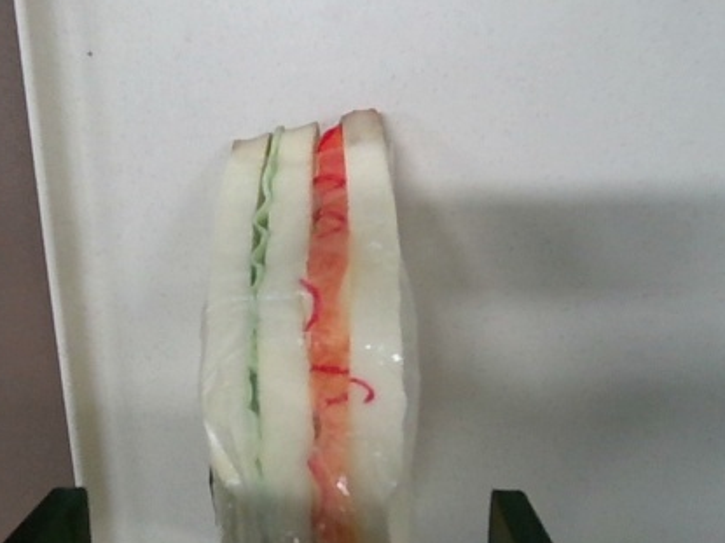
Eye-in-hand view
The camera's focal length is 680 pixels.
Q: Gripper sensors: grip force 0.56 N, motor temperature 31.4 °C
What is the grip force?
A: 0.56 N
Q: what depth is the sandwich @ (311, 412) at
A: The camera is 15.3 centimetres from the sandwich @ (311, 412).
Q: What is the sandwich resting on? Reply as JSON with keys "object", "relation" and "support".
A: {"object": "sandwich", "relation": "on", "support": "white surface"}
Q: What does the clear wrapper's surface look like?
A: It is shiny and slightly wrinkled, with small glints of light.
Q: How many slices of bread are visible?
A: Three slices
